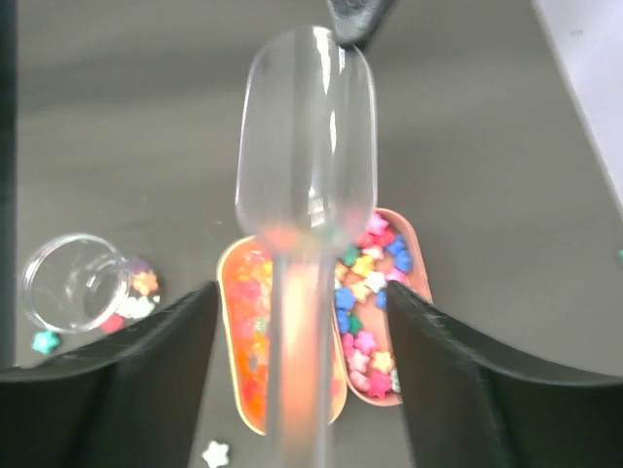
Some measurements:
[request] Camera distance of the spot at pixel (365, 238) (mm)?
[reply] 401
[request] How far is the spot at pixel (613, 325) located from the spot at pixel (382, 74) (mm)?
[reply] 401
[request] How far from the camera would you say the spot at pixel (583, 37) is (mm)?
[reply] 471
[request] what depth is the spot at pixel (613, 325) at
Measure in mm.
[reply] 420
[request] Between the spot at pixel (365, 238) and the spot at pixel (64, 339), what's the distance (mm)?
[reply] 333
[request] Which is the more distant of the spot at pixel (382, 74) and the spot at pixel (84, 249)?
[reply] spot at pixel (382, 74)
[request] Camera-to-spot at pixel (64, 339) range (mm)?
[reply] 396
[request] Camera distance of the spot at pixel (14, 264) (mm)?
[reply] 416
